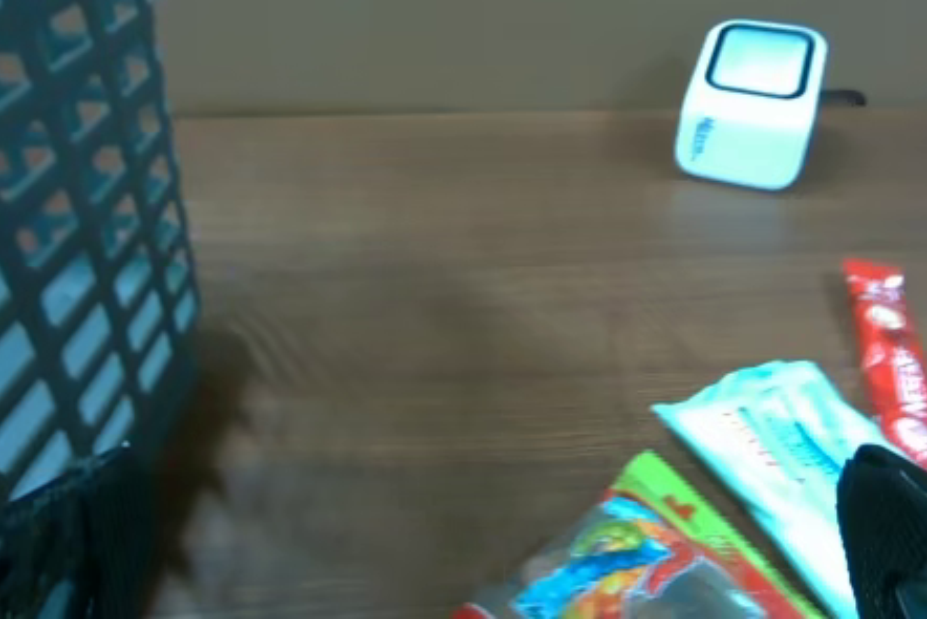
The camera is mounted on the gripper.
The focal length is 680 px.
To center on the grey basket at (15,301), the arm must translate left.
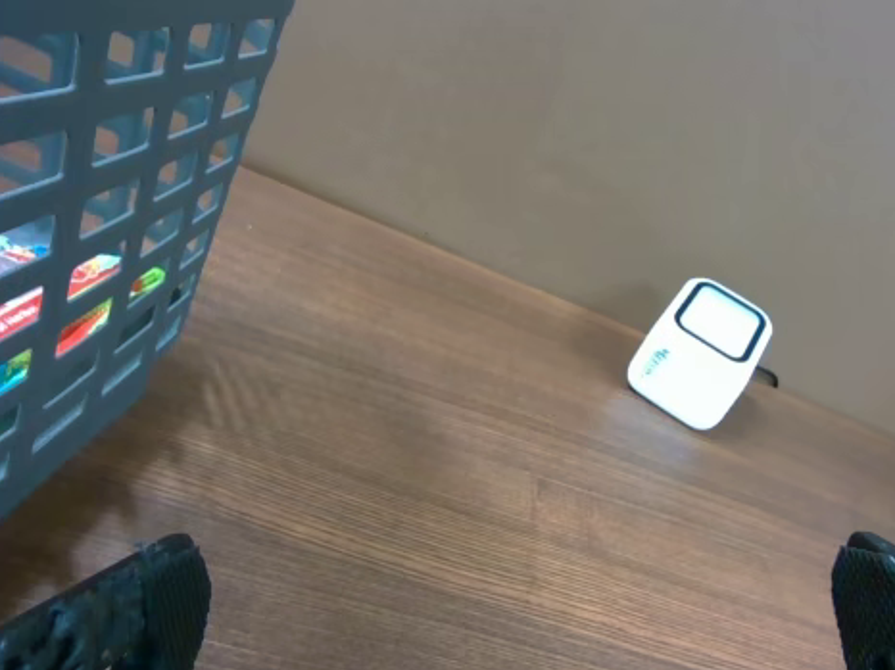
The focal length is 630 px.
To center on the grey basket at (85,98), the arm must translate left.
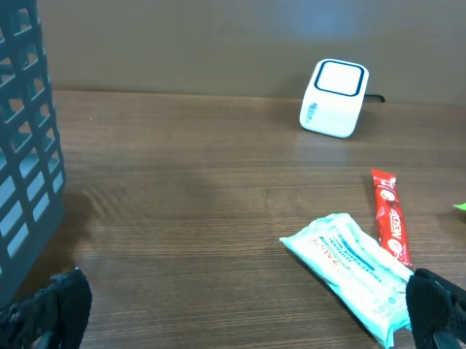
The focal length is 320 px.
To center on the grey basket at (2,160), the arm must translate left.
